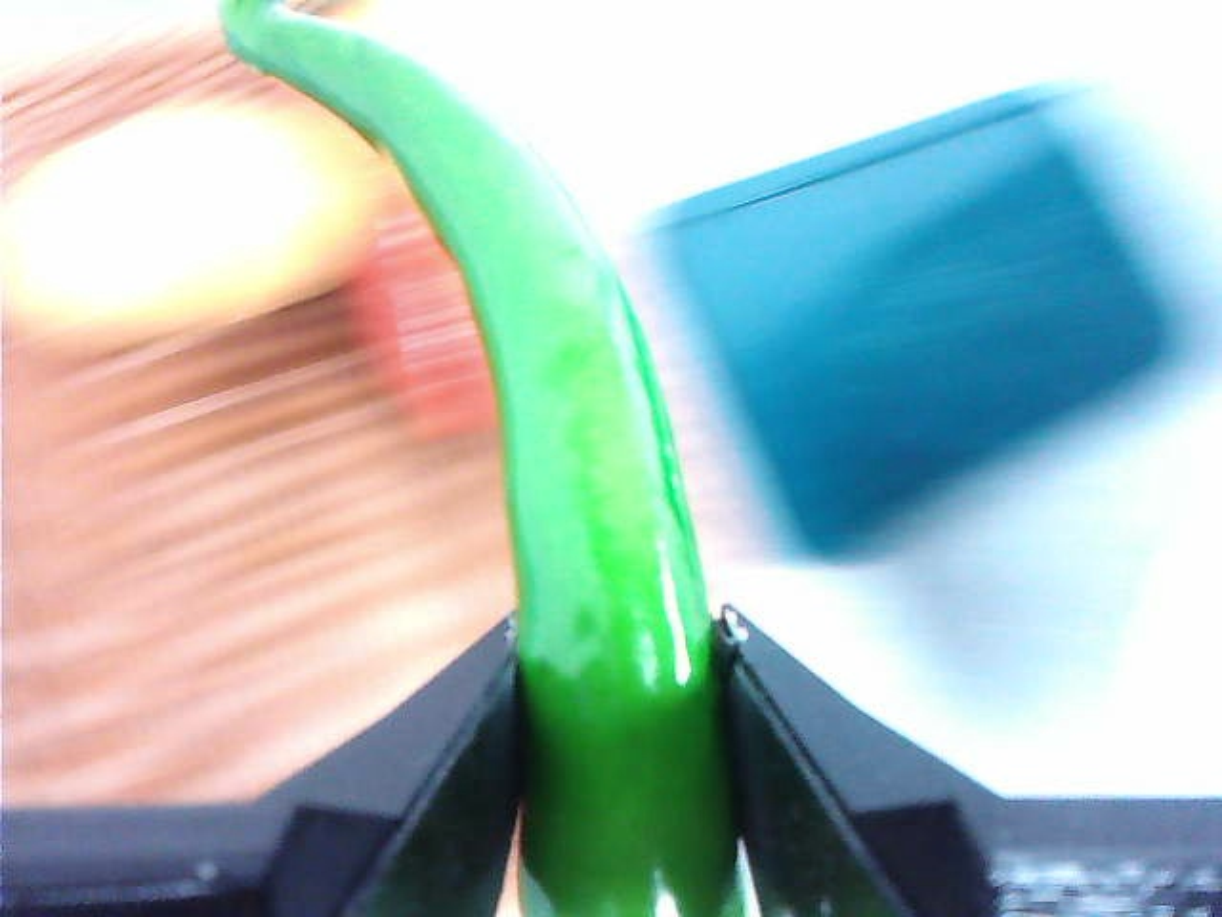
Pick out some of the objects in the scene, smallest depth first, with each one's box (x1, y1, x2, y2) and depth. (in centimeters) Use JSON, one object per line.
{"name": "yellow oval object", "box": [0, 103, 384, 348], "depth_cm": 25.7}
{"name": "brown wooden tray", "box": [2, 31, 514, 804], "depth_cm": 28.7}

